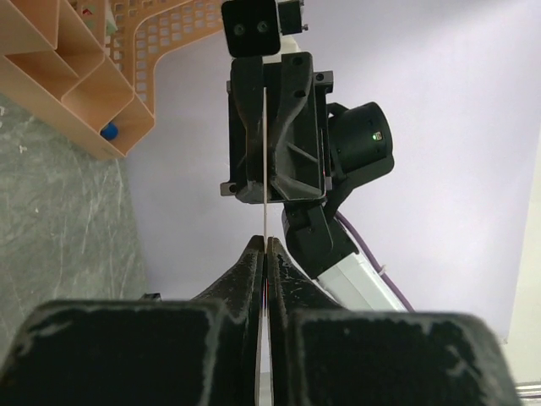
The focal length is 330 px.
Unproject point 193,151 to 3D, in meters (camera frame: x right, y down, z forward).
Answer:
(-0.149, -0.105, 0.651)

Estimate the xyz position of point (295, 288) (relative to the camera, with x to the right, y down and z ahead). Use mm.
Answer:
(7, 22, 88)

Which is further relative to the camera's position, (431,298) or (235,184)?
(431,298)

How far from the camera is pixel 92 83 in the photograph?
1.374ft

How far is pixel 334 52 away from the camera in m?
0.621

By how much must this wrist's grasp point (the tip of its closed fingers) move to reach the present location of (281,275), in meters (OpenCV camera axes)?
(0.002, 0.002, -0.051)

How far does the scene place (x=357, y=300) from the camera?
1.151 ft

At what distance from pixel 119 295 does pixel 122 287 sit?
0.76 inches

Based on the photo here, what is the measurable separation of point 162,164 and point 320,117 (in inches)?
18.99

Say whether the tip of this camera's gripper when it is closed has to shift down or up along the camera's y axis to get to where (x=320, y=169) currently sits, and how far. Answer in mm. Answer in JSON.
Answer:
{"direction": "up", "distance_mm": 42}

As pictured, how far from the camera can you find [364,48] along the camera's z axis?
24.35 inches

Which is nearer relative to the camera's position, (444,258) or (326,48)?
(326,48)

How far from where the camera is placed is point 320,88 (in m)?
0.244

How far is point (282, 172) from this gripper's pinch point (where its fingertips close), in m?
0.041

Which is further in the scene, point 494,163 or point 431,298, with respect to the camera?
point 431,298

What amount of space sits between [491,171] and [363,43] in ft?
1.206

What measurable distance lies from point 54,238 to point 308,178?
13.25 inches

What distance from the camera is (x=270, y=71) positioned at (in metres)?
0.231

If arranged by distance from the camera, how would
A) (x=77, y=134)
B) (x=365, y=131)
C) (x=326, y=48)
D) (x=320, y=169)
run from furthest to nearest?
(x=326, y=48), (x=77, y=134), (x=365, y=131), (x=320, y=169)

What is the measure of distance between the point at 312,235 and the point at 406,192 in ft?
1.388

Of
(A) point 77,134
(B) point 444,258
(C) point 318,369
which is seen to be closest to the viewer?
(C) point 318,369

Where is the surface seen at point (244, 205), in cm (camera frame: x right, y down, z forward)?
(-5.0, 0.2, 67.0)

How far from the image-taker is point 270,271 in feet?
0.331

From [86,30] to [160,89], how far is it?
0.981ft

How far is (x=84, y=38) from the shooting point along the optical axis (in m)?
0.345

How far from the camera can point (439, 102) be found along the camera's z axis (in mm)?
639

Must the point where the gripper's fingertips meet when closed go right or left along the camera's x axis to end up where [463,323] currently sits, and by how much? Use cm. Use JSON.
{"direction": "right", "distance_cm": 1.8}
